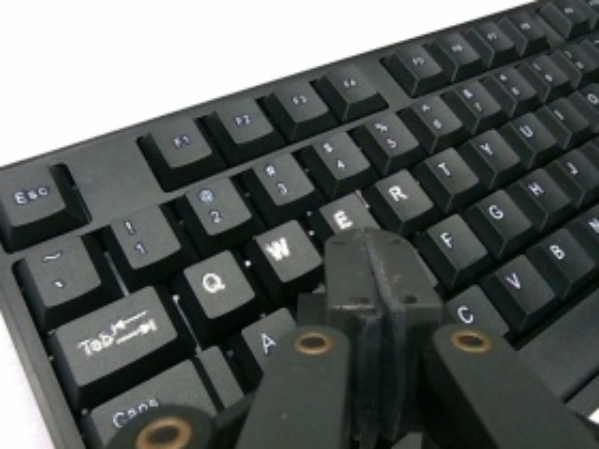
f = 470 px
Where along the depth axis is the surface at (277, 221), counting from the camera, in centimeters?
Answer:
12.2 cm
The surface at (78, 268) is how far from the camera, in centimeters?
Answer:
10.7 cm
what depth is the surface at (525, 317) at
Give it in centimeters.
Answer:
11.8 cm
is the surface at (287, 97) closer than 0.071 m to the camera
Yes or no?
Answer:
no
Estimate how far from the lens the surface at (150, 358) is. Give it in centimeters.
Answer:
10.1 cm
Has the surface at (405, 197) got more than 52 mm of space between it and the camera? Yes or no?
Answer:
yes
